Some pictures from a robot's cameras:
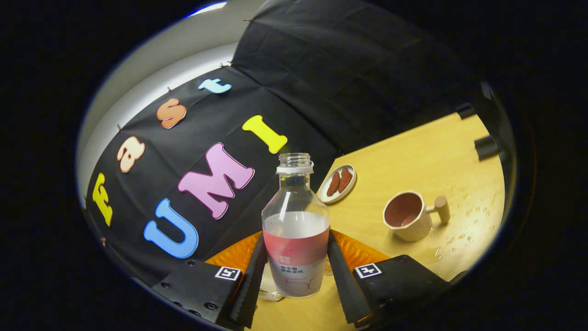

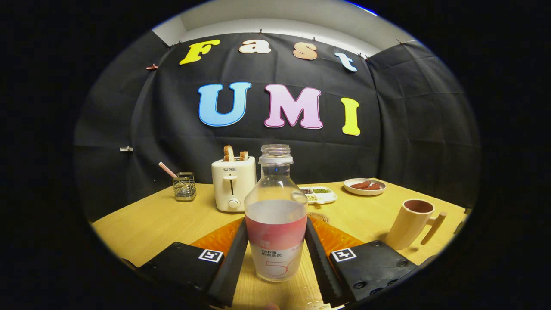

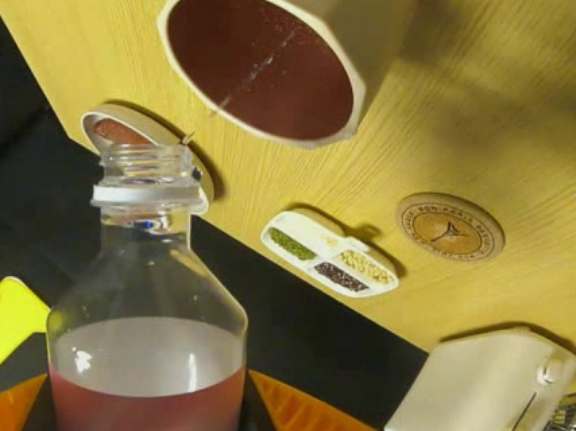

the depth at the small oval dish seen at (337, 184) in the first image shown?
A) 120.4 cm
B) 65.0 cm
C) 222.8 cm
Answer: B
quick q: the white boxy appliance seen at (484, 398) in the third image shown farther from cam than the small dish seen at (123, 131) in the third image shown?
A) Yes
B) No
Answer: B
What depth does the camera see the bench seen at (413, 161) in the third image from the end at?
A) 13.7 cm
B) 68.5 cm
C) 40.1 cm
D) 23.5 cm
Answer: C
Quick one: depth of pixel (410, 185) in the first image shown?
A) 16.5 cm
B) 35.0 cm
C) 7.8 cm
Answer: B
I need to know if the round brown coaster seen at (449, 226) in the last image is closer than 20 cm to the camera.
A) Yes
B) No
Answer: B
